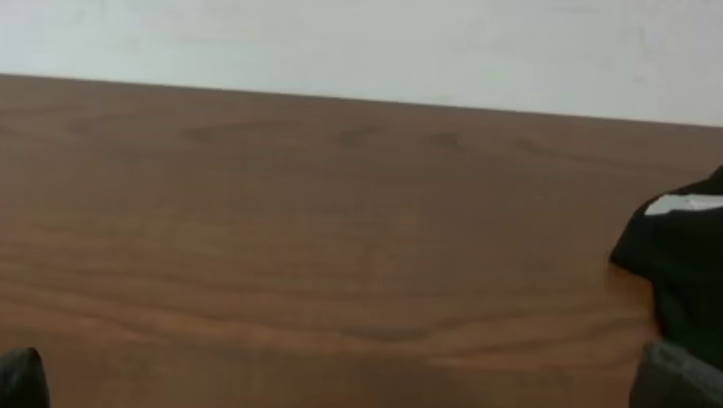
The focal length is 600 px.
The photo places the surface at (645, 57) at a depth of 58.9 centimetres.
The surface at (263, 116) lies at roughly 57.7 centimetres from the camera.
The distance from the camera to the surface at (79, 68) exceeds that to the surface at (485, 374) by 28.5 centimetres.
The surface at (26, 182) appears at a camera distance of 45.0 centimetres.
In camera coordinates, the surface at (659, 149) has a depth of 57.4 centimetres.
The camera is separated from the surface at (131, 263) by 37.9 centimetres.
